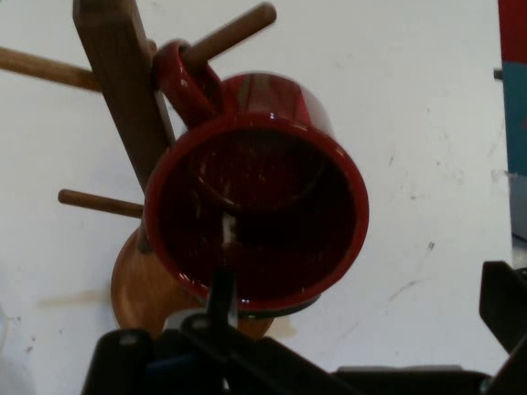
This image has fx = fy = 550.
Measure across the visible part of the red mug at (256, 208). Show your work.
Physical size ≈ 12.2 cm
Edges: (250, 313), (265, 73)
Apparent size = √((265 - 250)² + (313 - 73)²) = 240 px
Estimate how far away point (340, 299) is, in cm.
47.6
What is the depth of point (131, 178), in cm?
55.2
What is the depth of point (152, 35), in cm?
64.9
